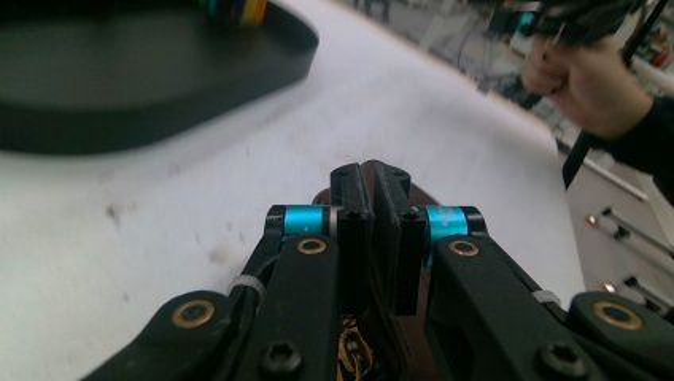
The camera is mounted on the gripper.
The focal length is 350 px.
depth of point (379, 238)
No need to be exact. Say it as you would aloud.
ten centimetres

For this image, is point (210, 45) less than 60 centimetres away from the camera?
yes

For point (271, 24) and point (123, 56), whose distance to the camera is larger?
point (271, 24)

How far back from the lens is point (466, 37)? No need to be exact. Say it as you would aloud.
three hundred twenty-two centimetres

From this vantage point, how far off is point (210, 76)? No need to be exact. Say it as you would aloud.
twenty-six centimetres

Not the pixel distance, the real one: how far is point (466, 37) from point (32, 334)? No need to be exact. Say it as you would aloud.
three hundred sixty-nine centimetres

Say how far point (123, 56) is from point (379, 238). No need to be exact. Say it as you would aloud.
twenty-four centimetres

